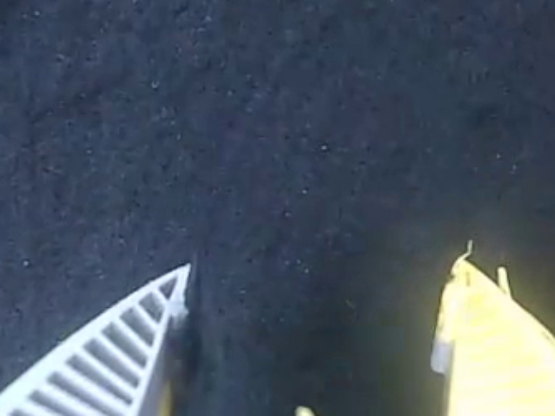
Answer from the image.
The z-distance from the camera to the point at (307, 45) is 19.0 cm.
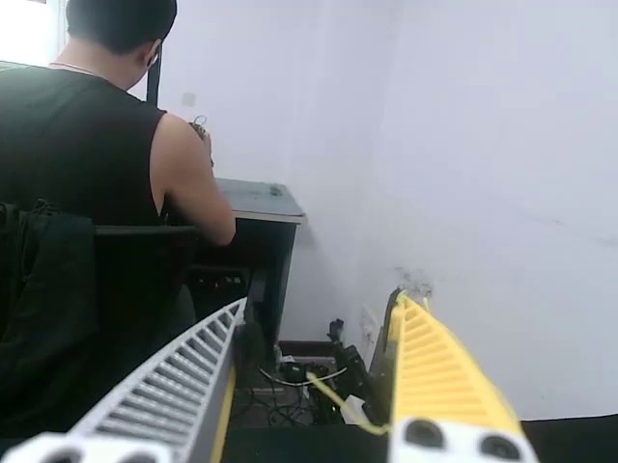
The z-distance from the camera to the point at (348, 212) is 184.3 cm.
